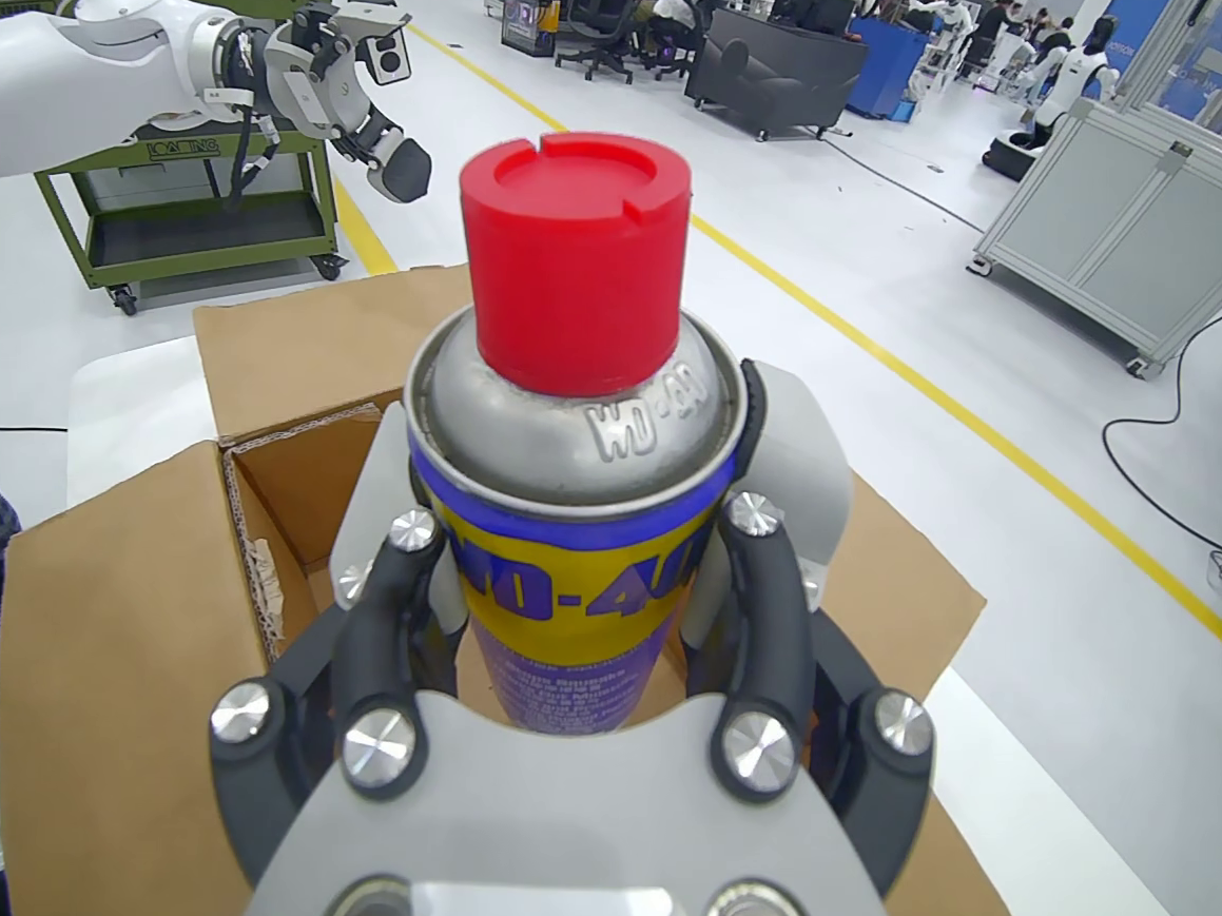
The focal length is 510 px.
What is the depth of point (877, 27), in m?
3.685
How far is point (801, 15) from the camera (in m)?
3.086
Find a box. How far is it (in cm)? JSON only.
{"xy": [125, 603], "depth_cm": 22.1}
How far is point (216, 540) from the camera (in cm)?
24.0
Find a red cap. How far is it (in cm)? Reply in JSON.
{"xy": [577, 269], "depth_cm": 6.3}
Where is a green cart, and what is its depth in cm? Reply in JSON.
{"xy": [198, 214], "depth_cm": 143.1}
